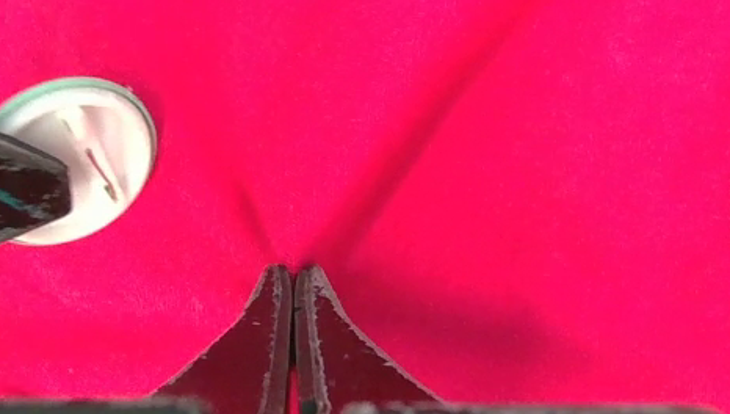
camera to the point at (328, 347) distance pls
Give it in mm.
About 97 millimetres from the camera.
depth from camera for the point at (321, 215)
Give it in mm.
163 millimetres.
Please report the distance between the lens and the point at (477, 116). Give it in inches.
Estimated at 6.3 inches.
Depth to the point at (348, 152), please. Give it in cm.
The camera is 16.2 centimetres from the point at (348, 152).
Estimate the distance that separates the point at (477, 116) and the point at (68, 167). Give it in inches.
roughly 3.7 inches
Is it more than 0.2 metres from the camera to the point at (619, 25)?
no
